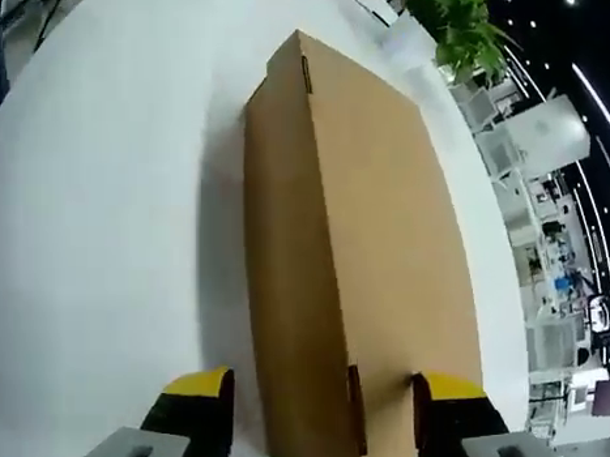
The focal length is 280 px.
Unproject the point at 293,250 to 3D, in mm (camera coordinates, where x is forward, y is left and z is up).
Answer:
(123, 5, -10)

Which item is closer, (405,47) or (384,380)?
(384,380)

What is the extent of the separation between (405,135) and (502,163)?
2903mm

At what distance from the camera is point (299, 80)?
0.14 m

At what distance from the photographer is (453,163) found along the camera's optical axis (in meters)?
0.56

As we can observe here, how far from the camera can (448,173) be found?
1.682 feet

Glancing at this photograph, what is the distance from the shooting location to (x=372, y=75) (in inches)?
7.99

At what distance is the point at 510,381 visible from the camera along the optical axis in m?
0.46

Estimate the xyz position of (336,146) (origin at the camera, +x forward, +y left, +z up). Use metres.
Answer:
(0.129, -0.015, 0.040)

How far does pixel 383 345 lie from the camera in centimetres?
9.9

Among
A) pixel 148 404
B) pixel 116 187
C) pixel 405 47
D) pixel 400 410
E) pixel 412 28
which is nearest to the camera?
pixel 400 410

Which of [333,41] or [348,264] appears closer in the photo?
[348,264]

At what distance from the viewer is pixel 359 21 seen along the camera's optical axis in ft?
1.95

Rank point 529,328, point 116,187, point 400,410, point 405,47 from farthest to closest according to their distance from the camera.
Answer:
point 529,328 → point 405,47 → point 116,187 → point 400,410

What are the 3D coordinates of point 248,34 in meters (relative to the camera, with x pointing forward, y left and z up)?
(0.277, 0.071, 0.245)

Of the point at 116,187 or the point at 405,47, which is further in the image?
the point at 405,47

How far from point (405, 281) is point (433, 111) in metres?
0.67

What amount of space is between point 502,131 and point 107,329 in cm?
329.7

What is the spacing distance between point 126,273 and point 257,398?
0.372ft

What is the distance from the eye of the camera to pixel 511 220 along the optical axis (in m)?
2.57

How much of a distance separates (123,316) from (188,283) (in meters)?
0.05

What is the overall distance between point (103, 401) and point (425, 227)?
213 millimetres

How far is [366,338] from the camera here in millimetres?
95
